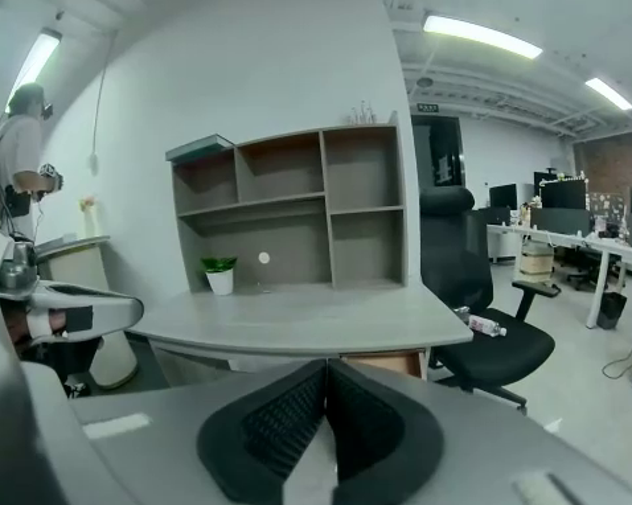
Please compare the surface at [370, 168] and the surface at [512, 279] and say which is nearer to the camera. The surface at [370, 168].
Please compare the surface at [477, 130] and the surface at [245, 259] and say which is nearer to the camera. The surface at [245, 259].
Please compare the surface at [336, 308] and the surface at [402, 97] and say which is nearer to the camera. The surface at [336, 308].
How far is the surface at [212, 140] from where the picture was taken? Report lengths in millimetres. 625 millimeters.
